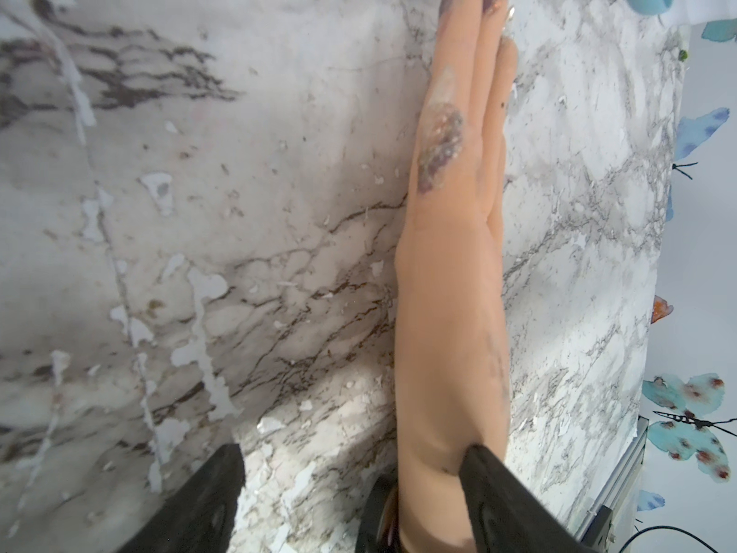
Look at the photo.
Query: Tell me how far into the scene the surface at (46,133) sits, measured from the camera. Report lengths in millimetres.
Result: 61 millimetres
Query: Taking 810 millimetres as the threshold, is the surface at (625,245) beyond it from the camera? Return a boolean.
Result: False
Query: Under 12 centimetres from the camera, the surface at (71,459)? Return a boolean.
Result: True
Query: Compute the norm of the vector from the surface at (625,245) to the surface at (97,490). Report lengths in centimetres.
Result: 44.1 centimetres
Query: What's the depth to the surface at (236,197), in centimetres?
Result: 8.7 centimetres
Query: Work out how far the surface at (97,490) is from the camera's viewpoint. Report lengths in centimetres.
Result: 7.2 centimetres
